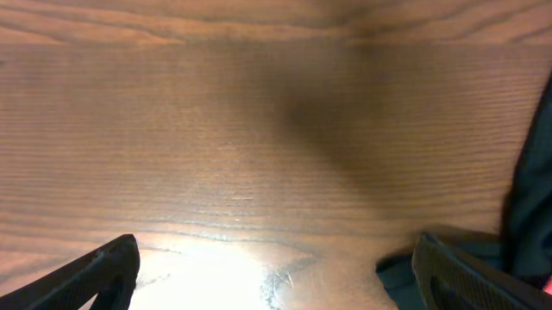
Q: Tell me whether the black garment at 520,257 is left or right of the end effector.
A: Right.
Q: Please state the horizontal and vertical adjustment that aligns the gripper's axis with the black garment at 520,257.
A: 0.20m right, 0.10m down.
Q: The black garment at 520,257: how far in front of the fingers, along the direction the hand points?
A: 0.10m.
